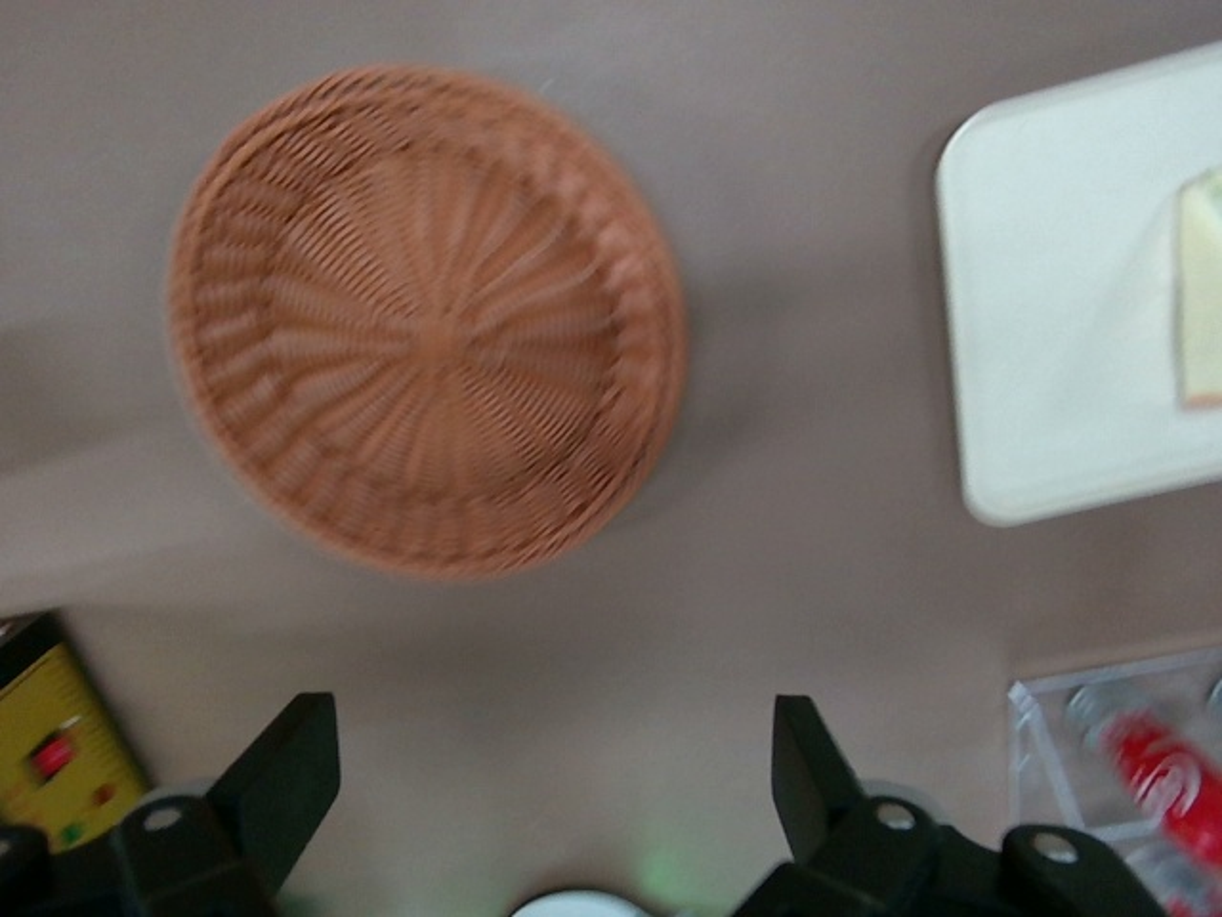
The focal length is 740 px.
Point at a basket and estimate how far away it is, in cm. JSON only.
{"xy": [430, 339], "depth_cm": 46.0}
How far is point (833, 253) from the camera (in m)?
0.454
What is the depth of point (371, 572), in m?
0.537
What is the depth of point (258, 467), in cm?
45.3
